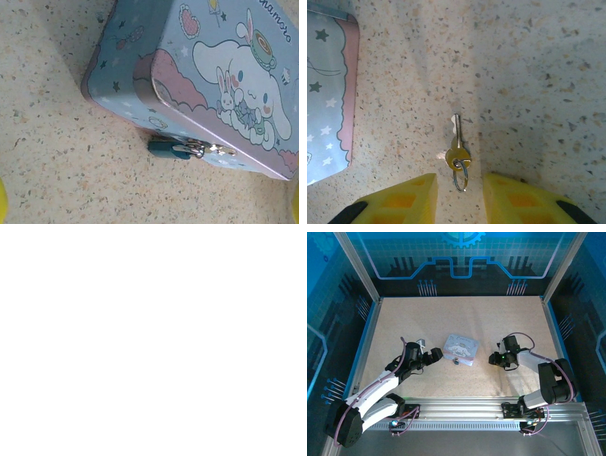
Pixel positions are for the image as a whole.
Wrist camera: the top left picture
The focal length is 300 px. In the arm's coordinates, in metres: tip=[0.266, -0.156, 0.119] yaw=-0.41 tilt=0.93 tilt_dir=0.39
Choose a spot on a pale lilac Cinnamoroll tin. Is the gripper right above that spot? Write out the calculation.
Pale lilac Cinnamoroll tin: at (205, 54)
Where the gripper would land: (24, 161)
Offset right in the image: about 0.073 m
Offset up in the image: about 0.062 m
Image right, in the arm's axes = (cos(yaw), sin(yaw)) = (cos(-0.41), sin(-0.41)) = (0.917, -0.399)
Image up, in the arm's axes = (-sin(yaw), cos(yaw)) = (0.399, 0.917)
Move = offset right * image right + offset up * image up = 0.073 * (0.917, -0.399) + 0.062 * (0.399, 0.917) = (0.092, 0.028) m
New position = tip + move = (0.266, -0.156) + (0.092, 0.028) = (0.358, -0.128) m
Distance to move = sqrt(0.092^2 + 0.028^2) = 0.096 m
Lined up (within 0.02 m)? 0.096 >= 0.02, so no
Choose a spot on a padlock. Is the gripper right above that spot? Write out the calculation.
Padlock: at (167, 147)
Where the gripper would land: (24, 161)
Offset right in the image: about 0.097 m
Offset up in the image: about 0.006 m
Image right, in the arm's axes = (cos(yaw), sin(yaw)) = (cos(-0.41), sin(-0.41)) = (0.917, -0.399)
Image up, in the arm's axes = (-sin(yaw), cos(yaw)) = (0.399, 0.917)
Move = offset right * image right + offset up * image up = 0.097 * (0.917, -0.399) + 0.006 * (0.399, 0.917) = (0.091, -0.033) m
New position = tip + move = (0.266, -0.156) + (0.091, -0.033) = (0.357, -0.189) m
Distance to move = sqrt(0.091^2 + (-0.033)^2) = 0.097 m
Lined up (within 0.02 m)? 0.097 >= 0.02, so no
